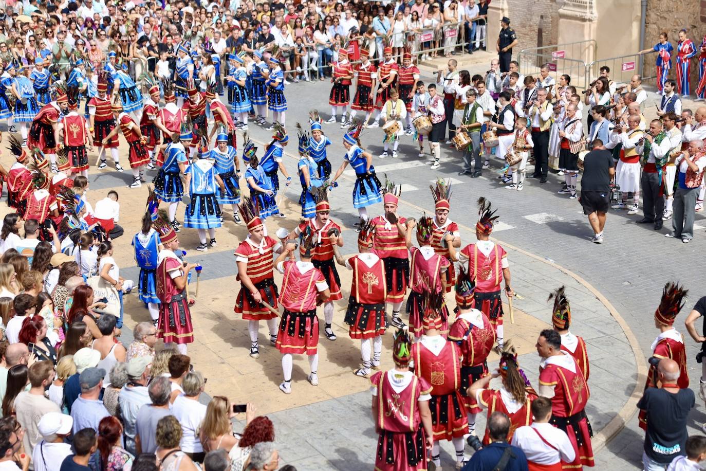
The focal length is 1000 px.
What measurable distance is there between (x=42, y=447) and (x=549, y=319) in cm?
744

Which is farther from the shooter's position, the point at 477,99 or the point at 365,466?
the point at 477,99

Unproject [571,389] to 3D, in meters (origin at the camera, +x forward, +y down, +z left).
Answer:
(9.04, 1.40, -1.98)

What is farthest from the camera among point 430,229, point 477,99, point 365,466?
point 477,99

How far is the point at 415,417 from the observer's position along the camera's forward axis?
28.7 ft

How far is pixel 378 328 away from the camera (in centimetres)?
1158

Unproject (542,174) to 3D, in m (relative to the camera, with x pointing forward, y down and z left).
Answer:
(19.39, -1.20, -3.70)

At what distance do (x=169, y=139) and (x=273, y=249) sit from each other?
782 centimetres

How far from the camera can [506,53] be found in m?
25.6

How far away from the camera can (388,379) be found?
870cm

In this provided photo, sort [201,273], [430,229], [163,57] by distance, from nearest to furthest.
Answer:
1. [430,229]
2. [201,273]
3. [163,57]

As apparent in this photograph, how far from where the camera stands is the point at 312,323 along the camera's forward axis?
11180 mm

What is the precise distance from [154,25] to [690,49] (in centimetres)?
1424

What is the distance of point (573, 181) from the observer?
739 inches

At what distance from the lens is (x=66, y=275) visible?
37.1 ft

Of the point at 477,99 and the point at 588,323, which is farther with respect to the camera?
the point at 477,99

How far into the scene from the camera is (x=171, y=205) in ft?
55.4

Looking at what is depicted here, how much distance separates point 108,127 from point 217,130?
2.33 m

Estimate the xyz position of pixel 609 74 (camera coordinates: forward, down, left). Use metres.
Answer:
(25.50, -4.11, -6.56)

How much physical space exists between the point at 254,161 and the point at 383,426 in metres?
7.91

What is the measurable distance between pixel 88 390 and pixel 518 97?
13.7 m

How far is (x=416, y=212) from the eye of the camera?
1780 cm
